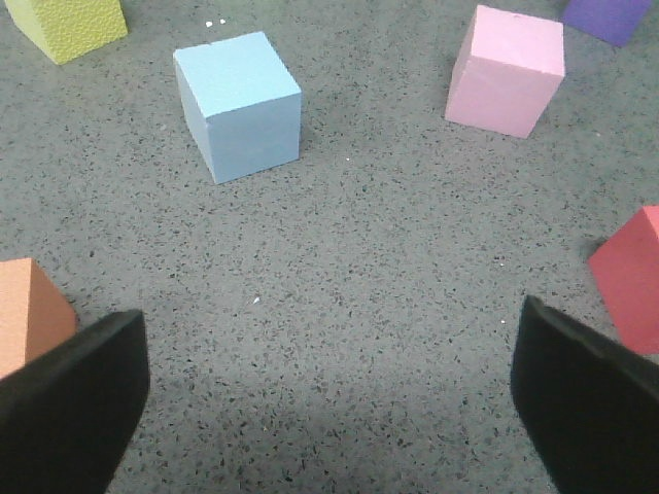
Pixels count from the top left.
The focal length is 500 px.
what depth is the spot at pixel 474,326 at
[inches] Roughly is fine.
Approximately 11 inches.
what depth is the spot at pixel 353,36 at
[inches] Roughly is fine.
Approximately 17 inches.
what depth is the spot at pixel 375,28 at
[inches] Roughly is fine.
Approximately 17 inches.
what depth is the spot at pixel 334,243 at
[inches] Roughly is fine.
Approximately 12 inches.
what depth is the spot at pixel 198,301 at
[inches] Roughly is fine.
Approximately 11 inches.
